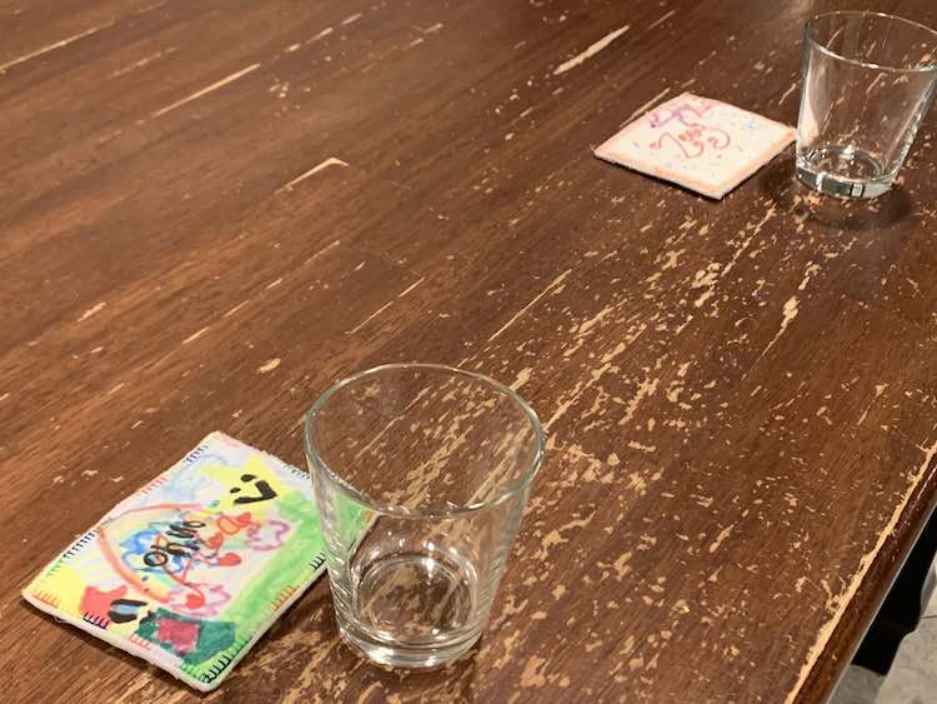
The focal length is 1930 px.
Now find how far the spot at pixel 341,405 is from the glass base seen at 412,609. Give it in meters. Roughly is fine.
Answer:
They're about 0.09 m apart.
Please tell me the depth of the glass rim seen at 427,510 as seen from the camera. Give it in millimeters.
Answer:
Roughly 705 mm from the viewpoint.
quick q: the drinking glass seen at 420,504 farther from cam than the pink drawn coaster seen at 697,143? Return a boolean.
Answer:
False
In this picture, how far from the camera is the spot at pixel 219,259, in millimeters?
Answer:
Estimated at 947 mm.
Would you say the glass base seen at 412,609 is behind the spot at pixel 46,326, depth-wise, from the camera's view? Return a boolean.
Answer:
False
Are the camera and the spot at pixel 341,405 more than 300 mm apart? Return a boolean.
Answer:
True
